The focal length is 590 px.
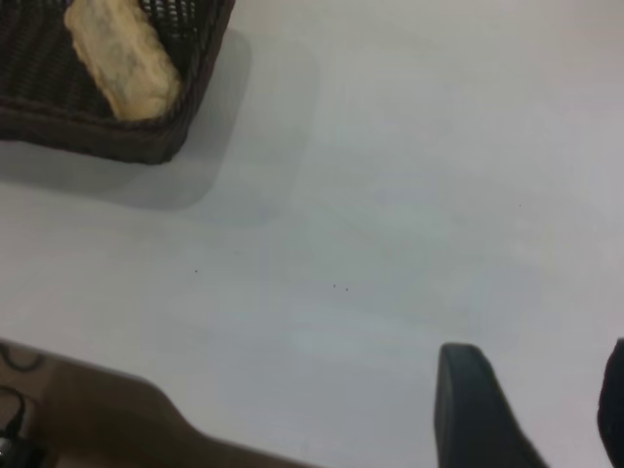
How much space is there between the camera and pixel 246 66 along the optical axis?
53.8 centimetres

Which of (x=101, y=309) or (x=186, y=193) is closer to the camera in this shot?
(x=101, y=309)

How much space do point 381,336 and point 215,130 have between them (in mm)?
223

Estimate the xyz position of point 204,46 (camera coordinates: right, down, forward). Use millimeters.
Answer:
(-73, -137, 422)

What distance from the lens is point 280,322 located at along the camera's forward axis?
0.436 m

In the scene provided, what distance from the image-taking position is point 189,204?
47.4 centimetres

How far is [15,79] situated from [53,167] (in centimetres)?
9.1

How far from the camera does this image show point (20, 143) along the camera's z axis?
1.606ft

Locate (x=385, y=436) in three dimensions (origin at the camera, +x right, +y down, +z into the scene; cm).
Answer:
(5.3, 13.4, 40.5)

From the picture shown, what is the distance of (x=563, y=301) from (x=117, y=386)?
33.2 cm

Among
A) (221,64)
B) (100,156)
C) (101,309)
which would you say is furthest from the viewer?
(221,64)

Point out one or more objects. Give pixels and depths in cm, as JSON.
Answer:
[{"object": "bread", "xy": [121, 58], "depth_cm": 46.1}, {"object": "basket", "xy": [97, 136], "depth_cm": 39.9}]

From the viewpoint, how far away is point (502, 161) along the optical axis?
50.8 centimetres

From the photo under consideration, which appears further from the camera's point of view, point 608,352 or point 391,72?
point 391,72

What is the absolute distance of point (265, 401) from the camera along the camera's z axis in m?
0.411

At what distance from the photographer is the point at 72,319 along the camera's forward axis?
429mm

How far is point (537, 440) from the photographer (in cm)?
40.9

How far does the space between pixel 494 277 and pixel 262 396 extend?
0.199 m
